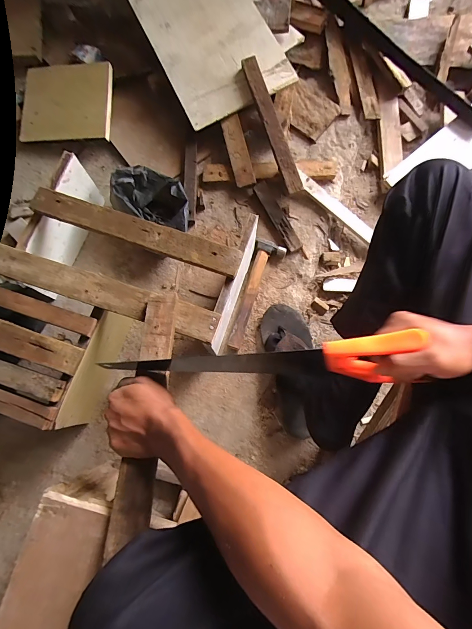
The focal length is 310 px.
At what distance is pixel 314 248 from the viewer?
2.382ft

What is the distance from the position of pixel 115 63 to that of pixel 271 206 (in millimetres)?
543

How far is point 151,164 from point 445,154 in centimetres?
72.9

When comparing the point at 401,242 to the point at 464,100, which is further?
the point at 464,100

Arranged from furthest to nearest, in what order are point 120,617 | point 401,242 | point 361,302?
point 361,302, point 401,242, point 120,617

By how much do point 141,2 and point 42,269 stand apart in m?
0.702

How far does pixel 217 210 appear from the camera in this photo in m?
0.742

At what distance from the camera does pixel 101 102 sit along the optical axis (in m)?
0.754

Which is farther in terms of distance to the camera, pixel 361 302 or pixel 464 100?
pixel 464 100

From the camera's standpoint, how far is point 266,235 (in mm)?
715

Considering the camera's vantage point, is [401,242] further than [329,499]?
Yes

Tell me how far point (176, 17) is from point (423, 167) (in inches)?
27.06

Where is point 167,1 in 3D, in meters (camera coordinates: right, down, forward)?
(-0.162, -0.738, 0.742)

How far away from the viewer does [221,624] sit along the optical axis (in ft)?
0.791

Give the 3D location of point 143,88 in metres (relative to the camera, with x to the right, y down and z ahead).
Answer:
(-0.222, -0.547, 0.758)

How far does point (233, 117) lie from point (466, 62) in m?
0.678

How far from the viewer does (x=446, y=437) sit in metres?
0.337

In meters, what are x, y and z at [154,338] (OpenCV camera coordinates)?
(-0.122, 0.036, 0.467)

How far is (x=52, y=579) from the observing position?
0.375 m

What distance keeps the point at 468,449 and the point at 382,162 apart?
713 mm

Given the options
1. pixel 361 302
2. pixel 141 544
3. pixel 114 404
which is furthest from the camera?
pixel 361 302

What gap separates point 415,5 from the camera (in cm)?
88.6

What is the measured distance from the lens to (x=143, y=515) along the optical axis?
0.378 metres
